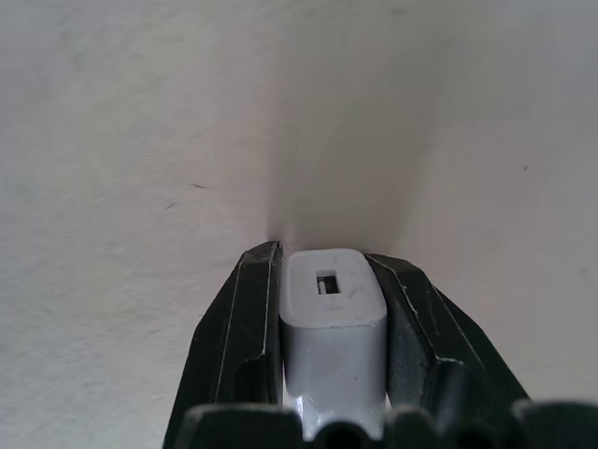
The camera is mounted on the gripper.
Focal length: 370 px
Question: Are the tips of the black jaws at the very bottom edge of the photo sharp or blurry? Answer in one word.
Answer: Blurry

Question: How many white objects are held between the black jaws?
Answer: Just one

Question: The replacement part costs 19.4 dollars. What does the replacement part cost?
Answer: 19.4 dollars

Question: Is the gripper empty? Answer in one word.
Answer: No

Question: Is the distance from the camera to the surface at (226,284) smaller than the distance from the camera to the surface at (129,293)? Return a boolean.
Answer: True

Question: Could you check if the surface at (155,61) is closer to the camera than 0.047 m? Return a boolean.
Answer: False

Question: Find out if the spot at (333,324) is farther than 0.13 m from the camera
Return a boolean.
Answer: False

